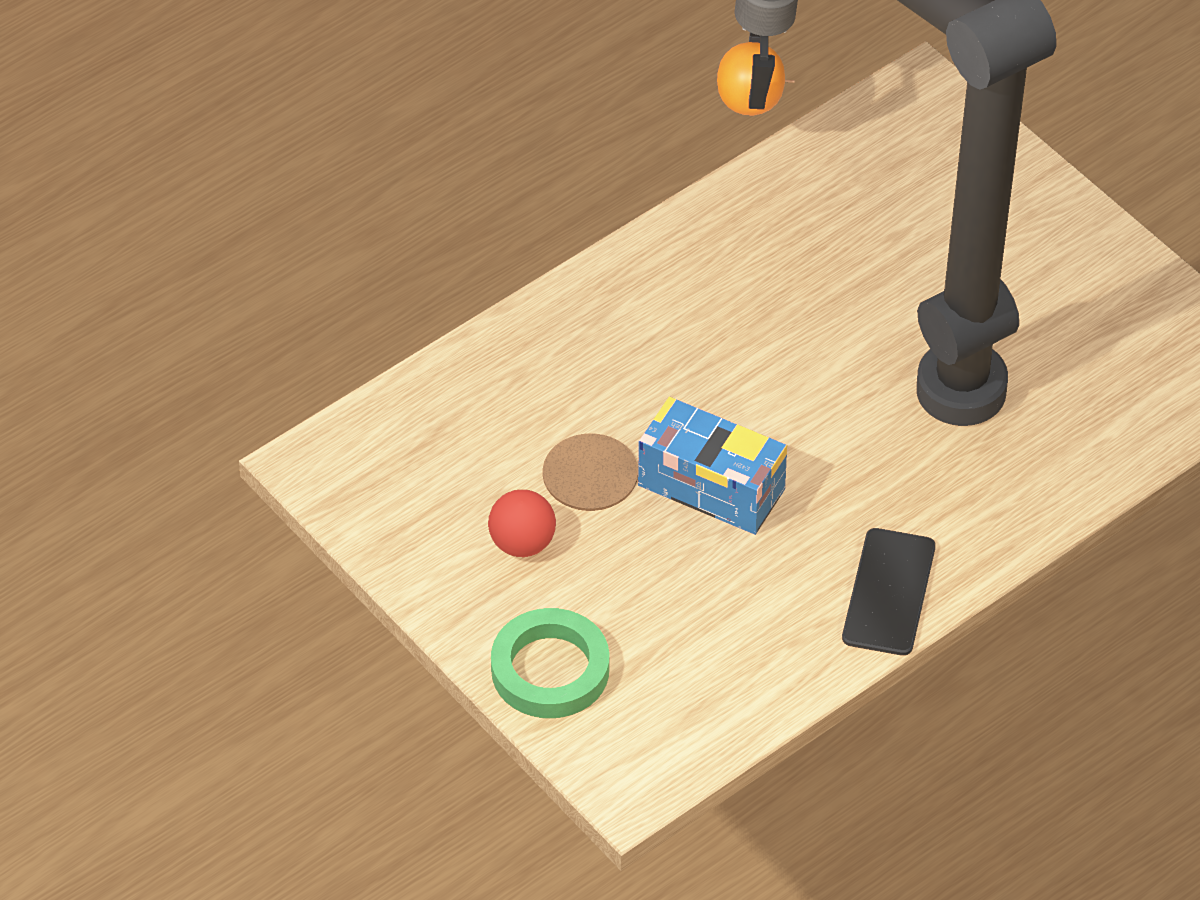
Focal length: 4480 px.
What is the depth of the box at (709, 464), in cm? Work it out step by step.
Real span ~ 15.0 cm
Endpoints: (642, 436), (781, 494)
Apparent span = sqrt((781 - 642)**2 + (494 - 436)**2) = 151 px
Distance = focal length * real span / apparent span = 4480 * 15.0 / 151 = 445.0 cm
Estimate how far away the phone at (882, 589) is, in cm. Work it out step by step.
Real span ~ 6.9 cm
Endpoints: (854, 583), (923, 599)
Apparent span = sqrt((923 - 854)**2 + (599 - 583)**2) = 71 px
Distance = focal length * real span / apparent span = 4480 * 6.9 / 71 = 435.4 cm
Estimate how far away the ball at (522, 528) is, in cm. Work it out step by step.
Real span ~ 6.5 cm
Endpoints: (522, 489), (522, 556)
Apparent span = 556 - 489 = 67 px
Distance = focal length * real span / apparent span = 4480 * 6.5 / 67 = 434.6 cm
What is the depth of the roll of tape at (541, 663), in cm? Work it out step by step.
Real span ~ 11.3 cm
Endpoints: (491, 663), (609, 663)
Apparent span = 609 - 491 = 118 px
Distance = focal length * real span / apparent span = 4480 * 11.3 / 118 = 429.0 cm
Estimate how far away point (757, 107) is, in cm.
460.5
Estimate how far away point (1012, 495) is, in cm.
446.1
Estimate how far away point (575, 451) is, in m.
4.492
